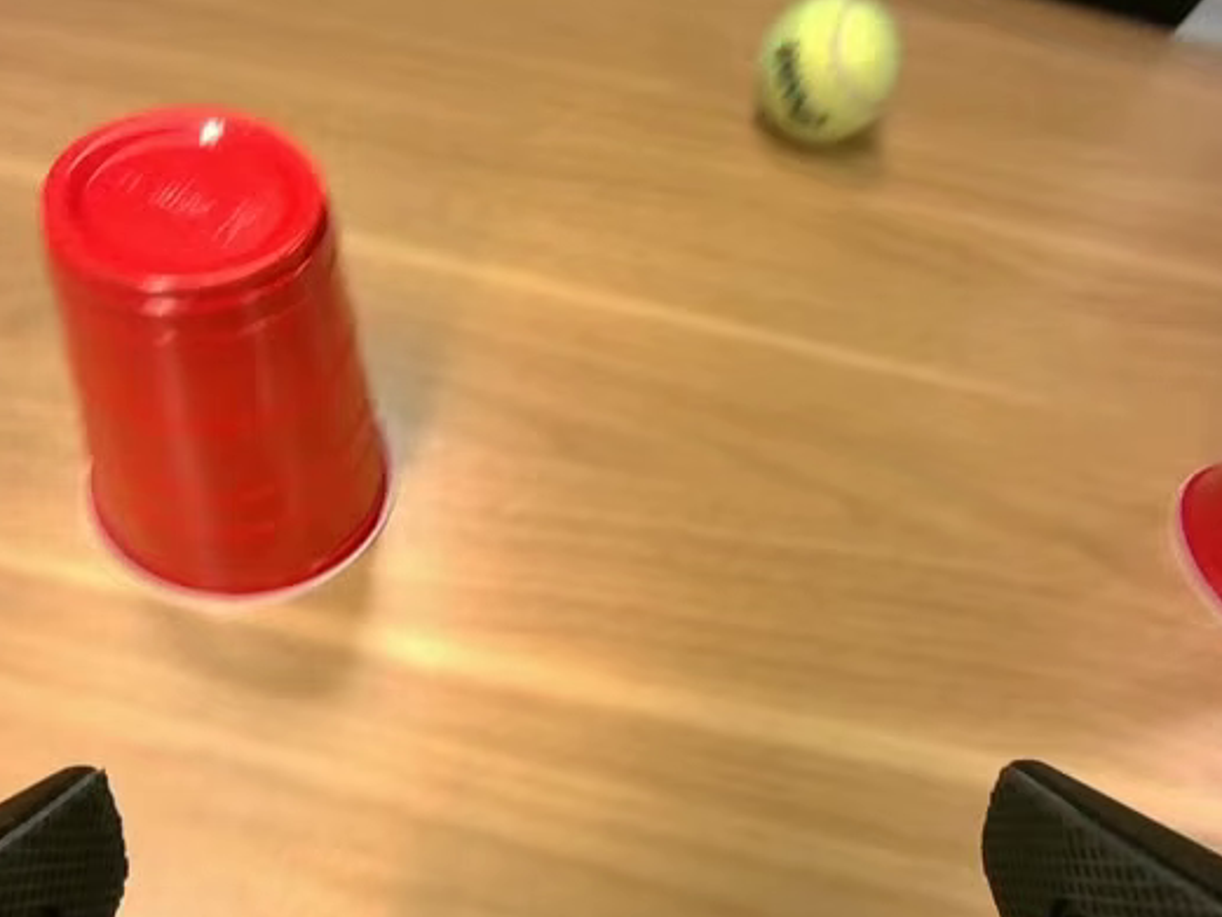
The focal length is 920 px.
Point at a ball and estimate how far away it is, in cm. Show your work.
Location: (831, 52)
Opposite edges: (758, 65), (897, 65)
Size in the image = 897 - 758 = 139 px
True size: about 6.1 cm
Depth = focal length * true size / size in the image = 920 * 6.1 / 139 = 40.4 cm
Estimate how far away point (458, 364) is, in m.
0.336
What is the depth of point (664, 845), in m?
0.254
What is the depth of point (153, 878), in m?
0.230
